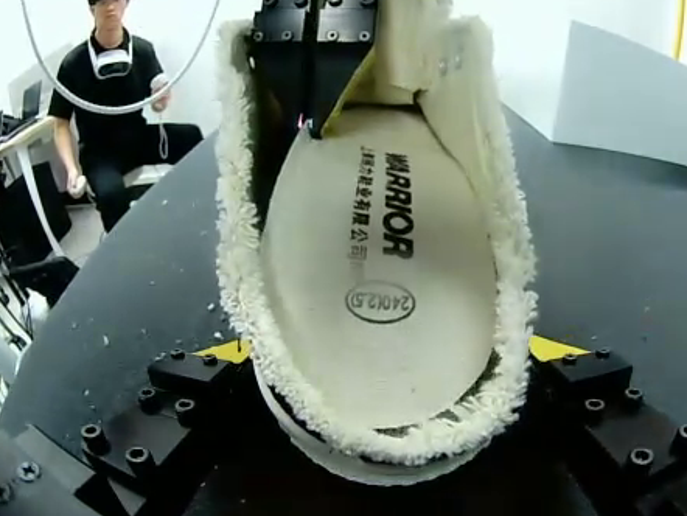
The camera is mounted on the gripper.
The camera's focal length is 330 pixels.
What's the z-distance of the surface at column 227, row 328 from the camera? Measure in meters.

0.129

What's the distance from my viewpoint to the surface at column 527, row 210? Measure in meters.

0.187

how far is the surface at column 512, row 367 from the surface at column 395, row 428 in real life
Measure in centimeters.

2.9

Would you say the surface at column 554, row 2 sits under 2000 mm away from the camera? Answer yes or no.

yes

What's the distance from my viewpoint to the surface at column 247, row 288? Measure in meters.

0.076

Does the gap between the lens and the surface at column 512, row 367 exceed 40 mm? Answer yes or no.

yes

